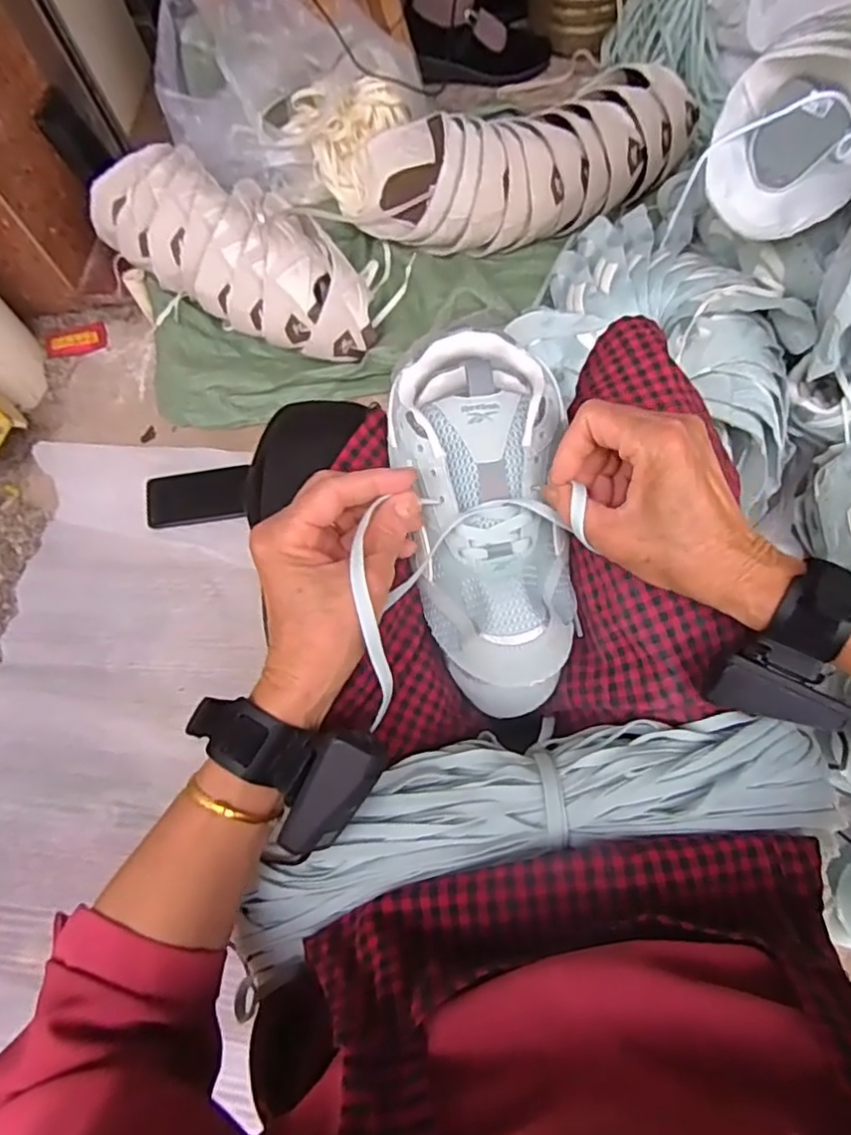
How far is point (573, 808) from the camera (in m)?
0.334
